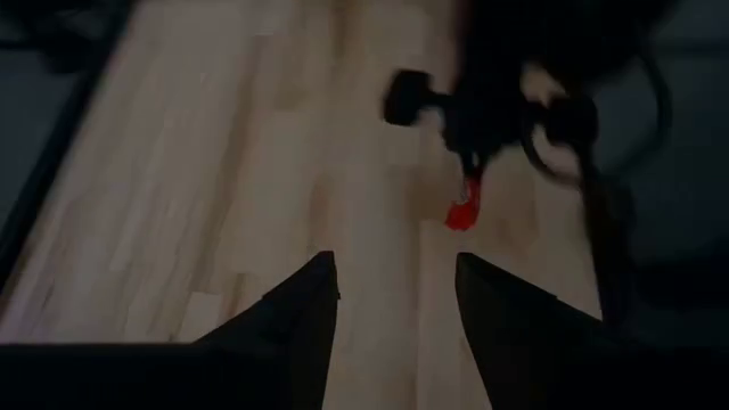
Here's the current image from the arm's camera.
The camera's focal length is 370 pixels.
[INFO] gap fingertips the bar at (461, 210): 0.361 m
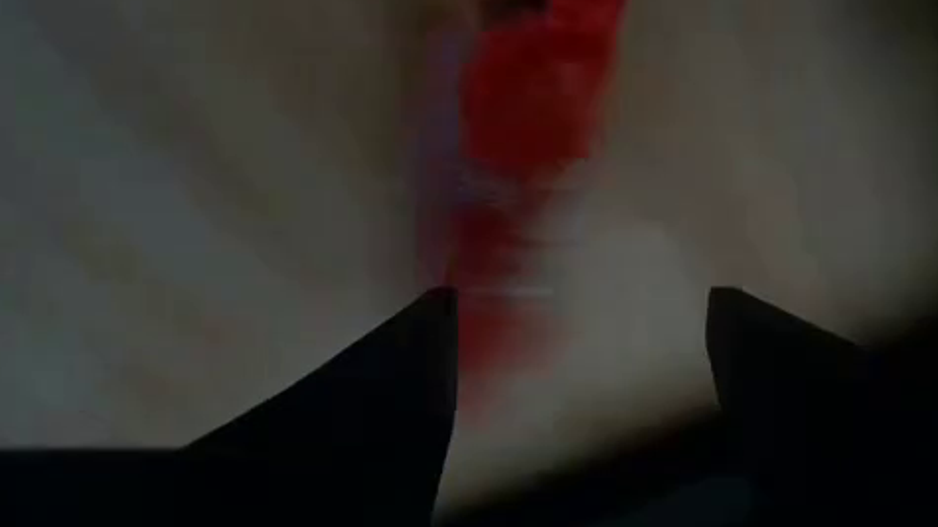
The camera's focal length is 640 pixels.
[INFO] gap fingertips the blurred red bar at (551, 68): 0.041 m
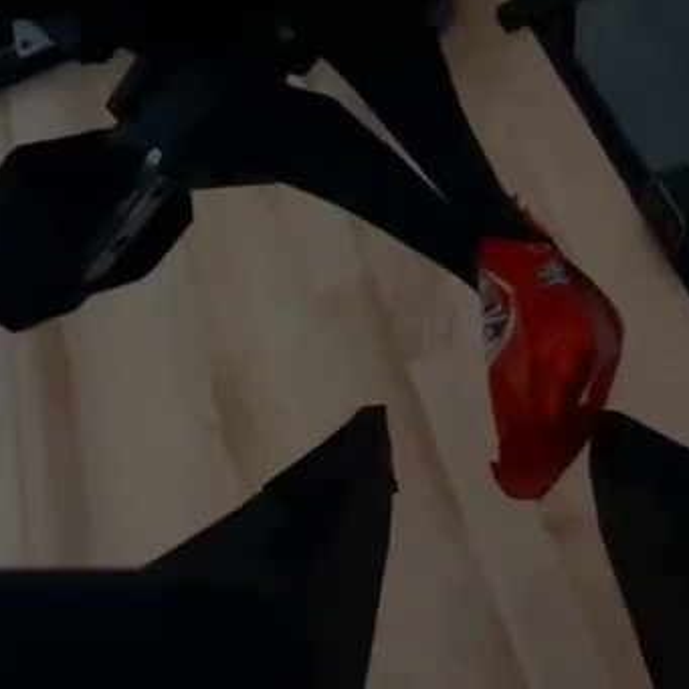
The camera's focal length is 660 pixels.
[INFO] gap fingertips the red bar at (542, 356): 0.018 m
